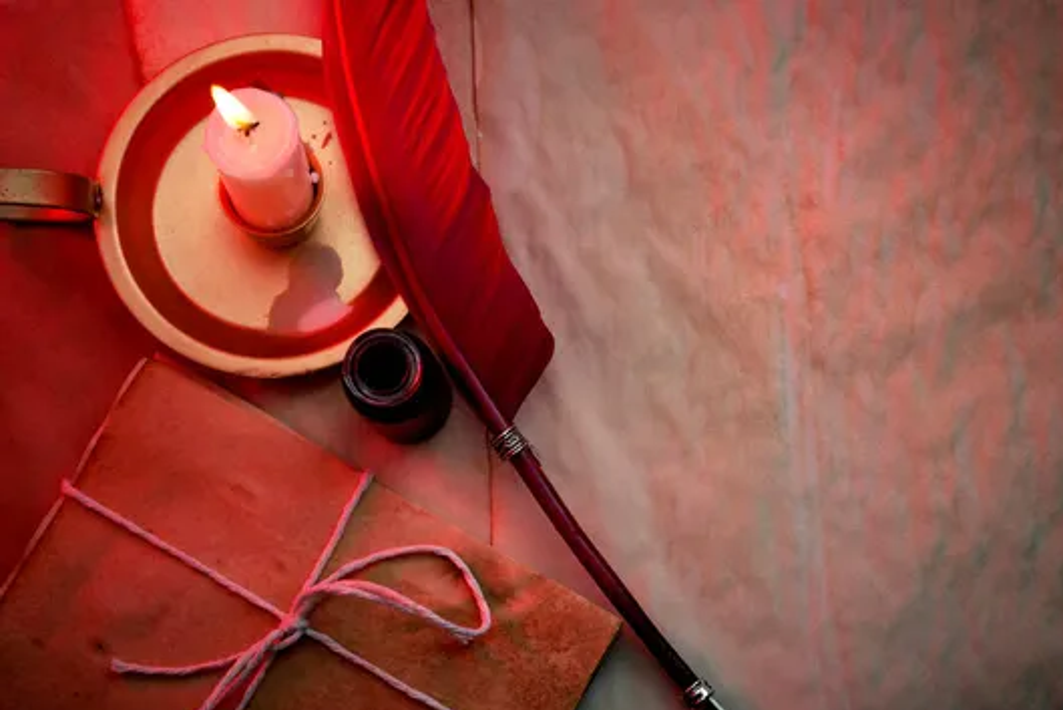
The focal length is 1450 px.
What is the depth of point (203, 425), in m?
0.423
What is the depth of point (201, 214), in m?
0.432
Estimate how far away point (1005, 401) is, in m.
0.449
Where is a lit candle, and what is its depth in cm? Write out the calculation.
Pixel: (260, 157)
Edge pixels: (234, 91), (286, 226)
Size in pixels = √((286 - 234)² + (226 - 91)²) = 145 px
Actual size ≈ 4.0 cm
Depth = focal length · actual size / size in pixels = 1450 · 4.0 / 145 = 40.0 cm
